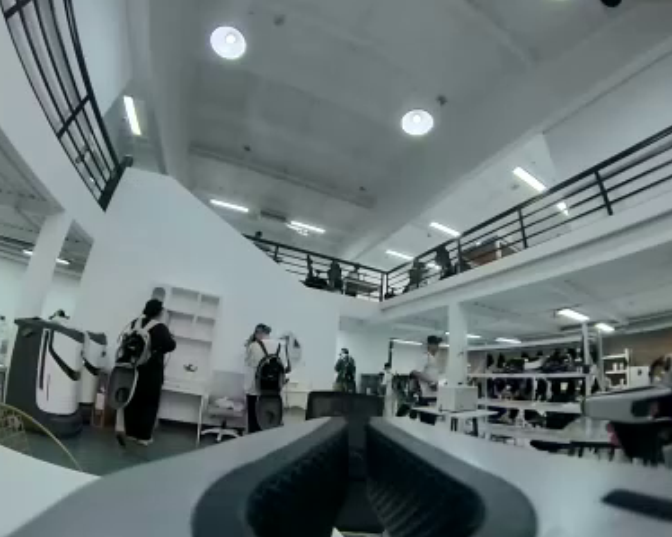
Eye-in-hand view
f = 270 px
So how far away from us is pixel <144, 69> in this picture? The distance from the camera to pixel <144, 69> is 3.45 m.
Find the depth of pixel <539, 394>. Pixel <539, 394> appears at a camera distance of 3.46 m.
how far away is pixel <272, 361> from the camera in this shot The z-distance from the camera to pixel <272, 361> is 3.07 m.
